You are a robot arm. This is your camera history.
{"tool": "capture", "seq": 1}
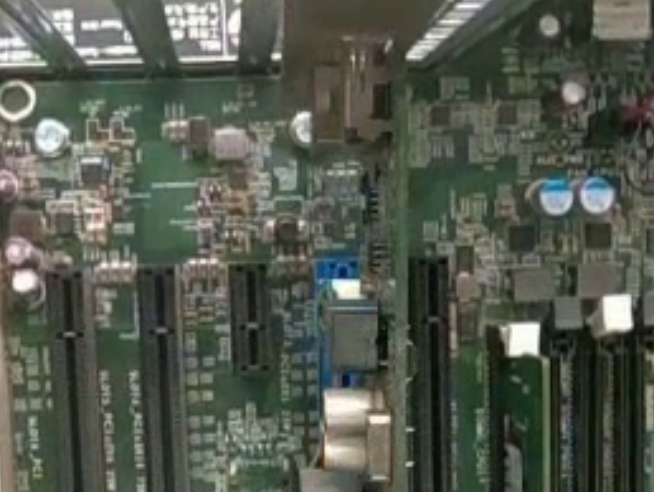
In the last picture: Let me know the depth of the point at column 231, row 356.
It's roughly 23cm from the lens.
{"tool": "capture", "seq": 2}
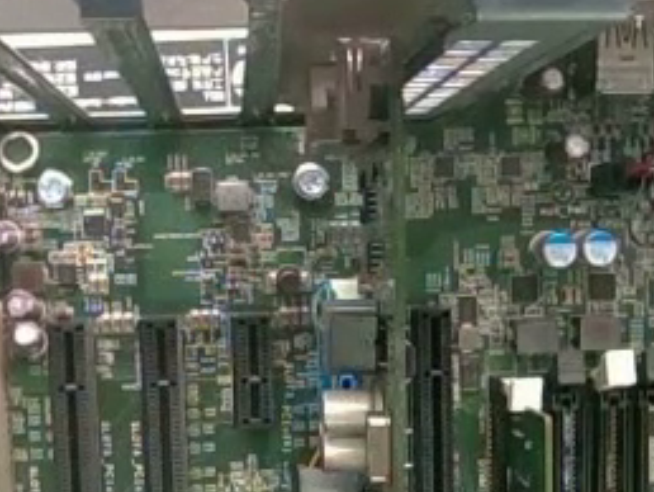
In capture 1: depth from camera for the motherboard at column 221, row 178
About 23cm from the camera.
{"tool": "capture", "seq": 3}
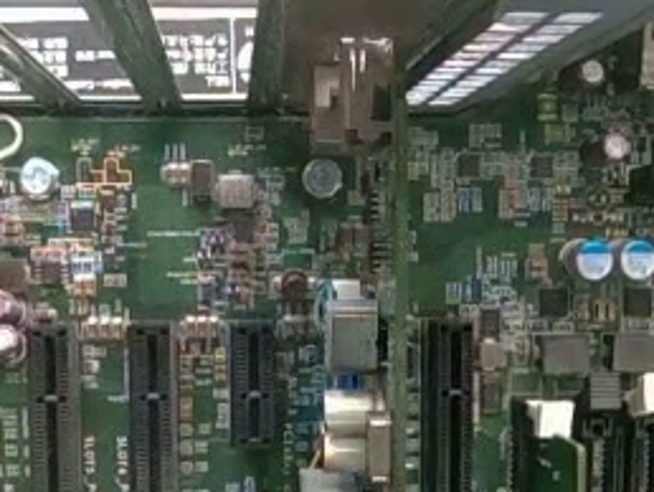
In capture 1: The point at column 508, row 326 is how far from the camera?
Looks like 22cm.
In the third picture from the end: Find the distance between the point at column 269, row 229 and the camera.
About 23cm from the camera.
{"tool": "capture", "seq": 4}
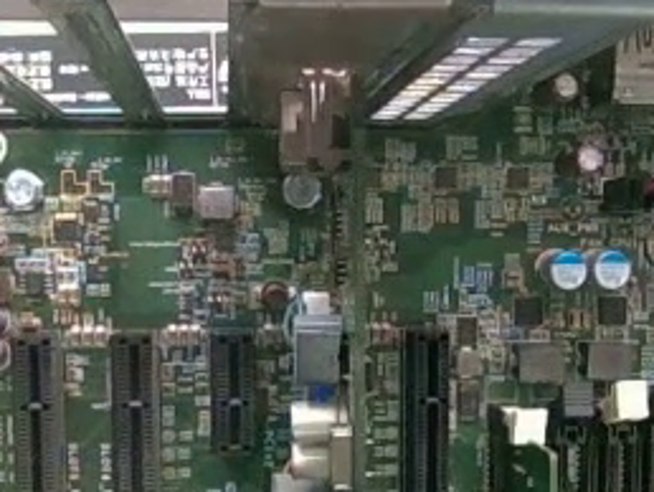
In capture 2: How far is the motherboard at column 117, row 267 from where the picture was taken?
Depth: 23cm.
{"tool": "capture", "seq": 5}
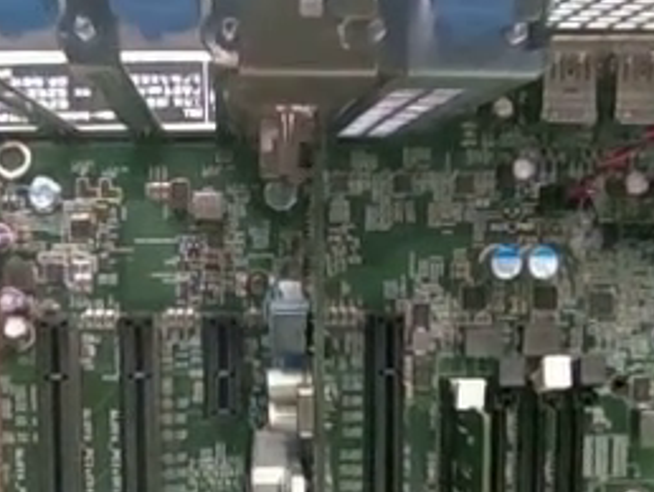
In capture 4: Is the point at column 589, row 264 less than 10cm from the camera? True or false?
False
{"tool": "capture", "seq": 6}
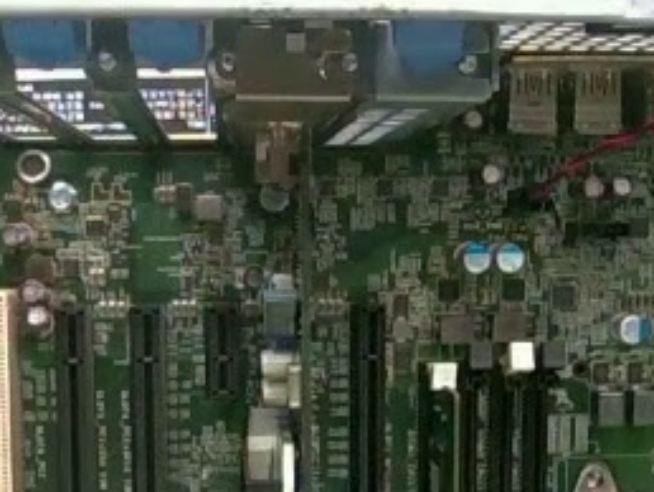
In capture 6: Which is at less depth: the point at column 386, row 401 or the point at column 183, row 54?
Closer: the point at column 183, row 54
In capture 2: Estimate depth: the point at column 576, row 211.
I'd say 24cm.
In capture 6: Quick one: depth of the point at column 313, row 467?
28cm.
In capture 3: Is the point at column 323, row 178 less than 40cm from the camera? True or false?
True
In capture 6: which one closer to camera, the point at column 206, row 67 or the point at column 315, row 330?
The point at column 206, row 67, I think.
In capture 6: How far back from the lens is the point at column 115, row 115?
21cm, roughly.
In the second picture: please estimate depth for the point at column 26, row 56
Close to 15cm.
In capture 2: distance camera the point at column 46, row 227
Looks like 23cm.
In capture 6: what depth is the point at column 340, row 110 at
Its depth is about 19cm.
